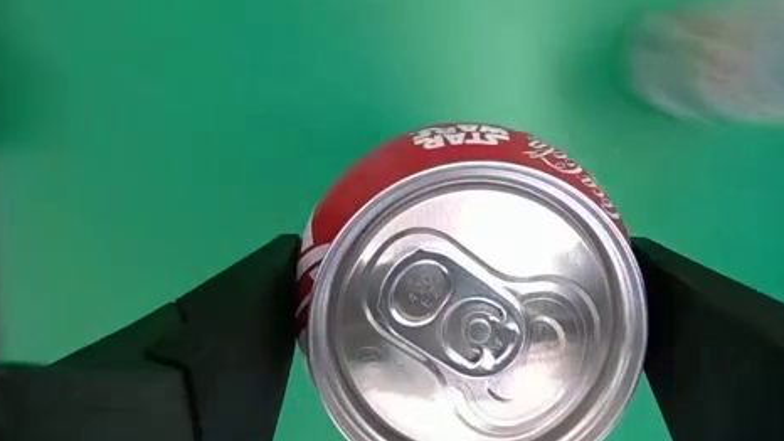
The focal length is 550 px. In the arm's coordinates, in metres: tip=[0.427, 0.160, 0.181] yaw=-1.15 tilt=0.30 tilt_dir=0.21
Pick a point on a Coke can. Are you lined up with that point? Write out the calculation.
Coke can: pixel (471, 308)
Spot straight below the gripper: (463, 260)
Offset right in the image ≈ -0.003 m
Offset up in the image ≈ -0.002 m
Image right, in the arm's axes = (cos(yaw), sin(yaw)) = (cos(-1.15), sin(-1.15)) = (0.408, -0.913)
Image up, in the arm's axes = (-sin(yaw), cos(yaw)) = (0.913, 0.408)
Move = offset right · image right + offset up · image up = -0.003 · (0.408, -0.913) + (-0.002) · (0.913, 0.408) = (-0.003, 0.002) m
New position = tip + move = (0.427, 0.160) + (-0.003, 0.002) = (0.424, 0.162) m
Distance to move = √((-0.003)² + 0.002²) = 0.004 m
Lined up (within 0.02 m)? 0.004 < 0.02, so yes
